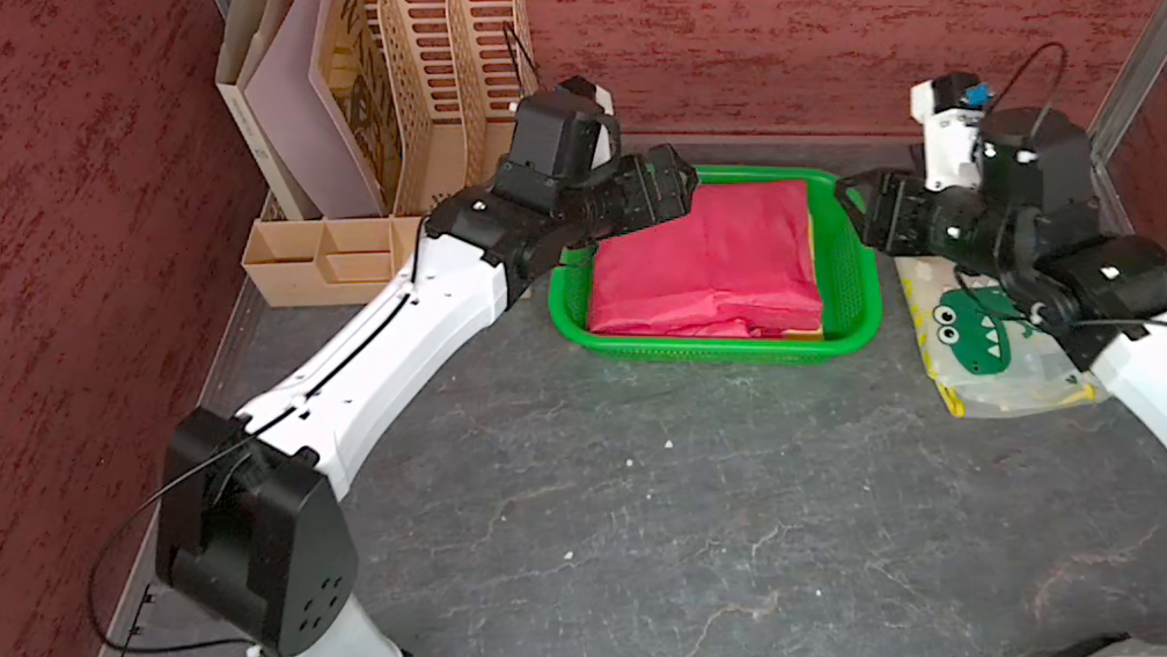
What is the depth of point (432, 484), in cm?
90.3
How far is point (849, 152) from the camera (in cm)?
122.2
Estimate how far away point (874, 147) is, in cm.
122.5
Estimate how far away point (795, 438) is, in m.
0.94
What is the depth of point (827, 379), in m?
0.99
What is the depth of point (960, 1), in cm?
108.6
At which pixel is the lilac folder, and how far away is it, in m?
(323, 174), 0.976 m
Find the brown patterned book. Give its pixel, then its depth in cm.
(359, 75), 103.2 cm
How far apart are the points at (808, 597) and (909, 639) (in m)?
0.10
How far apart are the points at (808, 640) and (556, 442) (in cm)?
33.0
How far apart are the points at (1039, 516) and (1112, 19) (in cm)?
64.7
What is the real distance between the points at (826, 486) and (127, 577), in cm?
74.9
